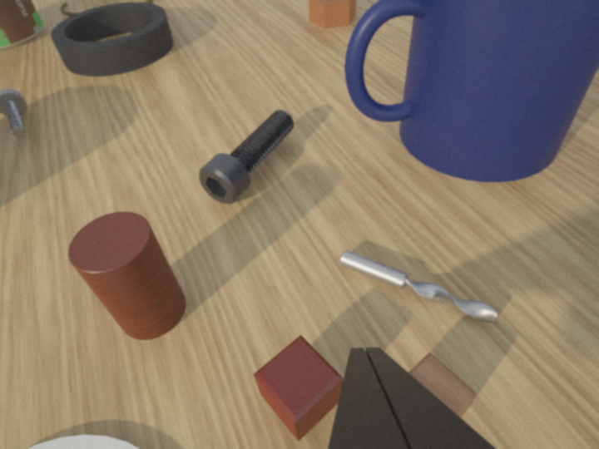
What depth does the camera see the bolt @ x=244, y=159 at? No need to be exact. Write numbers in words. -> Twenty-two centimetres.
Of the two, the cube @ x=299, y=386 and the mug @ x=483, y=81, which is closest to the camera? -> The cube.
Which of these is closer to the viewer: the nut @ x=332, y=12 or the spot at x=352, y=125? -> The spot at x=352, y=125.
